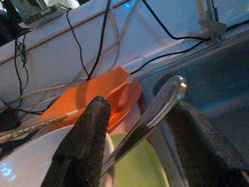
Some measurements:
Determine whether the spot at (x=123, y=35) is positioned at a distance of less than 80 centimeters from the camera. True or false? True.
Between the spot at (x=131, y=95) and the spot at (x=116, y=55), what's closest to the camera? The spot at (x=131, y=95).
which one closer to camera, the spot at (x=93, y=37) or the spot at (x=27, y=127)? The spot at (x=27, y=127).
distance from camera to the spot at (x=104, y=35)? About 43 centimeters.
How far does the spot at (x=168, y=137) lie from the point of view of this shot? About 20 centimeters.
